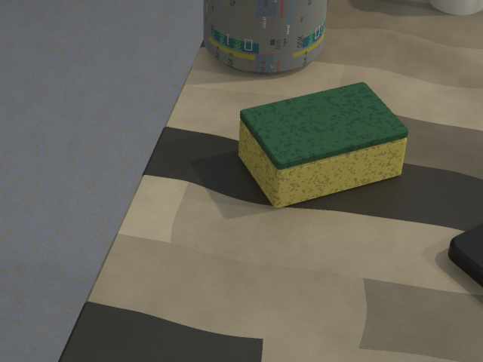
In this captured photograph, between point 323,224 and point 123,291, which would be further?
point 323,224

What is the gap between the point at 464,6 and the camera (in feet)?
2.54

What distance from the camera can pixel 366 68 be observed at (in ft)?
2.36

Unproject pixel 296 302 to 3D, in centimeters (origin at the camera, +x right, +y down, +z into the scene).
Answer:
(3.0, 6.6, 53.8)

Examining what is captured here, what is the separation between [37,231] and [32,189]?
0.360 ft

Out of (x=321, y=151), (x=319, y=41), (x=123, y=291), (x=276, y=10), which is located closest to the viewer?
(x=123, y=291)

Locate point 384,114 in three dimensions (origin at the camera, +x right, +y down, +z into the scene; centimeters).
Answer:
(8.8, -4.1, 61.2)

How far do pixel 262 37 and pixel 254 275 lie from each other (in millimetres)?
199

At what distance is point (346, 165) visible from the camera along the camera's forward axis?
23.48 inches

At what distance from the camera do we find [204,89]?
69.2 cm

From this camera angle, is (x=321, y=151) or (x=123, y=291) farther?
(x=321, y=151)

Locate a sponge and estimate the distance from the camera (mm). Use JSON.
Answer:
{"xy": [321, 143], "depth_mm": 588}

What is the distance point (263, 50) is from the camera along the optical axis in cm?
68.8

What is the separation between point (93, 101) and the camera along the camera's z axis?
6.418 ft

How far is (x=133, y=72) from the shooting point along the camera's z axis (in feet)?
6.69

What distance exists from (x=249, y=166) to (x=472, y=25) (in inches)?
10.08

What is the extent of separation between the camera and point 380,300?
21.31 inches

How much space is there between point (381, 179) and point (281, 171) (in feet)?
0.24
